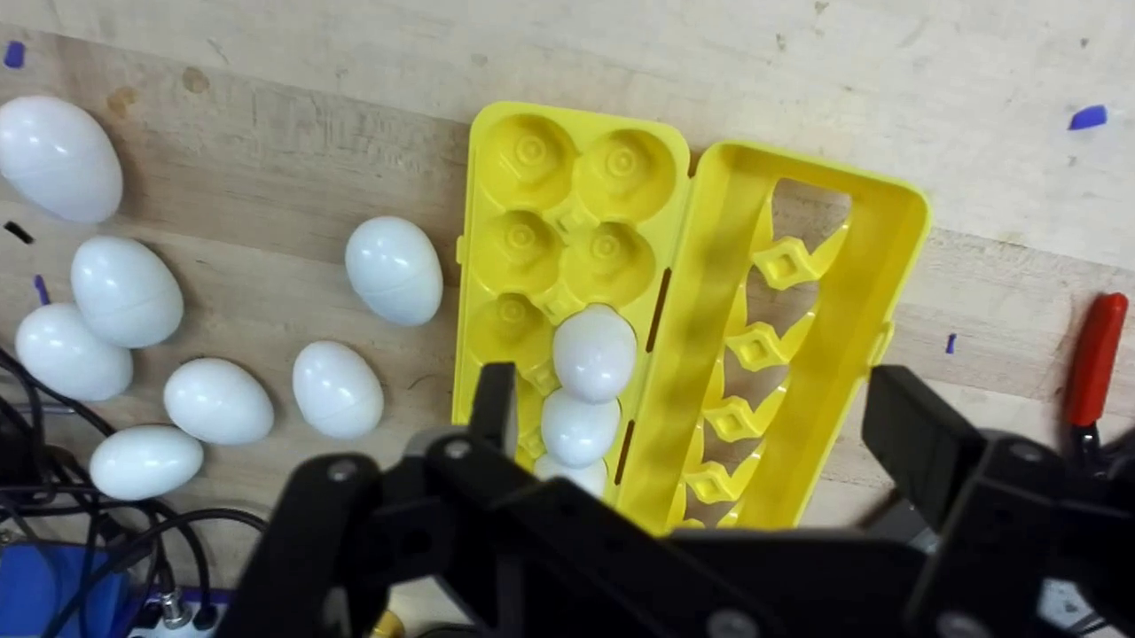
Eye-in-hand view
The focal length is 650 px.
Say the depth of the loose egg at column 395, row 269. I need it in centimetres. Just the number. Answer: 32.1
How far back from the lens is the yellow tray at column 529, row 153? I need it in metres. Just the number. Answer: 0.321
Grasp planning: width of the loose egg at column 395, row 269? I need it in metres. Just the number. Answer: 0.044
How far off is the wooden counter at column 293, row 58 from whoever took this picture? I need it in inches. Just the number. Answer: 12.1
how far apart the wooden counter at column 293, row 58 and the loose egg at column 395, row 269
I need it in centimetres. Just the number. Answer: 11.0
